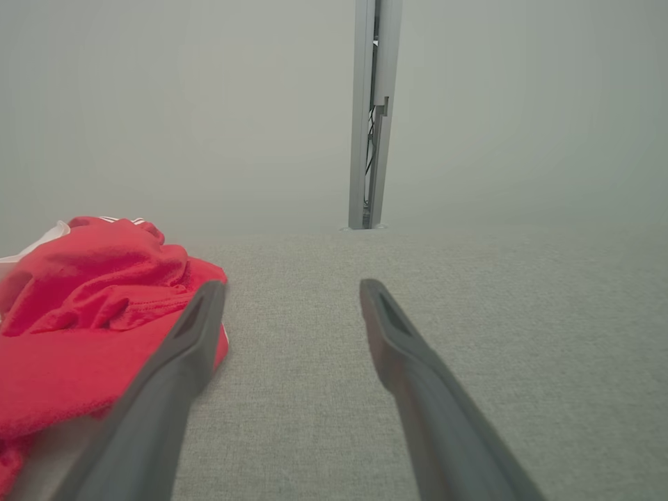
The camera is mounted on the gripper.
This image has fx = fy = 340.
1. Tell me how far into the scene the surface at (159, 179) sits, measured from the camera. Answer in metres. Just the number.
0.685
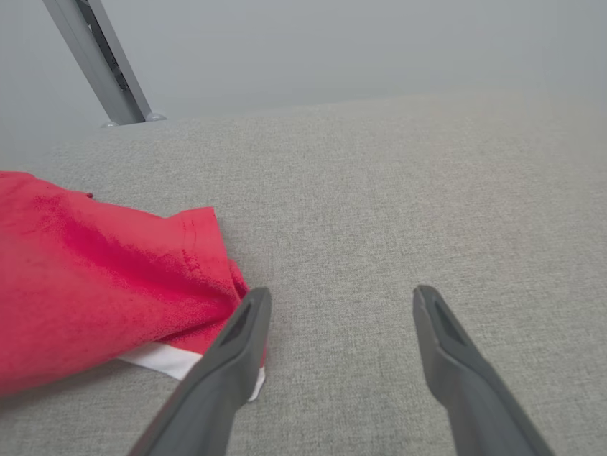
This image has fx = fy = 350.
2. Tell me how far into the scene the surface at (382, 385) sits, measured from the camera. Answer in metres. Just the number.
0.147
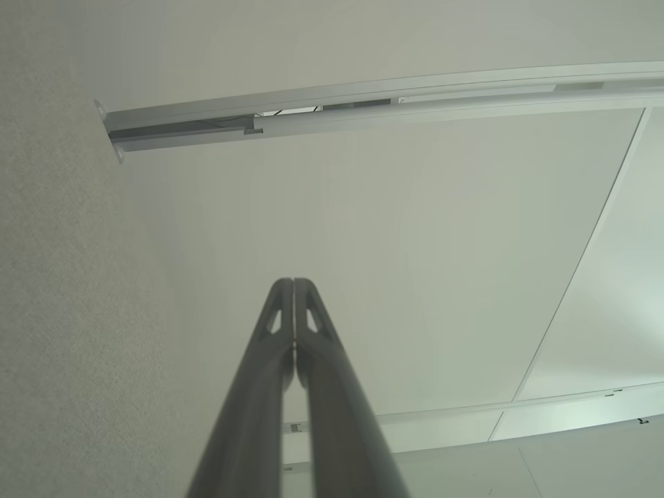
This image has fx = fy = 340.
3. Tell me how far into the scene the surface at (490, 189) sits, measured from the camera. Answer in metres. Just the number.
0.671
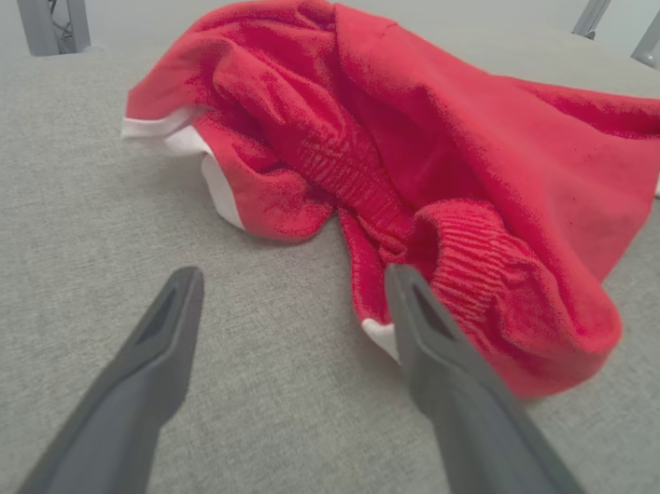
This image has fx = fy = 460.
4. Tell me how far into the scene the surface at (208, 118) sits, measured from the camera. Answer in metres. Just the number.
0.167
